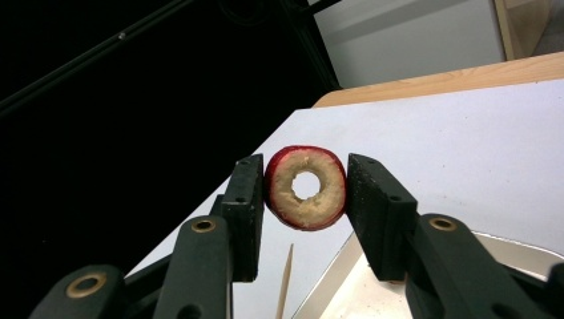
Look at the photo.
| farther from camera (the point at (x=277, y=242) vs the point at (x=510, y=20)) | The point at (x=510, y=20). |
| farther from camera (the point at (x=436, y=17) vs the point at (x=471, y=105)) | The point at (x=436, y=17). |
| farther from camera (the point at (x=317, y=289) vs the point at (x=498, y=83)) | The point at (x=498, y=83). |
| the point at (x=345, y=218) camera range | 30.1 cm. |
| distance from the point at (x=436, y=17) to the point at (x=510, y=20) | 27.3 cm. |
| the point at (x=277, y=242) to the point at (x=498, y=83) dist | 34.0 cm. |
